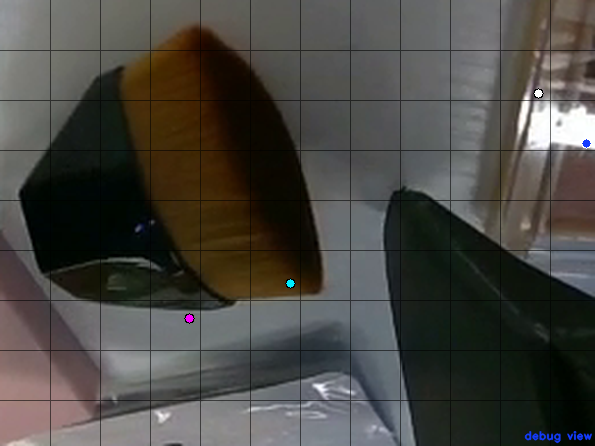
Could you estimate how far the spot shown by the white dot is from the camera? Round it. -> 14 centimeters or so.
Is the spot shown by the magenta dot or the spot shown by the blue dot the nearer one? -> That's the spot shown by the blue dot.
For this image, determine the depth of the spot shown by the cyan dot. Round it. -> Maybe 14 centimeters.
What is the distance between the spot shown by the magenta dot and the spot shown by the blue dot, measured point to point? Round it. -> It's about 8 centimeters.
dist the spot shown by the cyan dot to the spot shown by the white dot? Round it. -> approx 5 centimeters
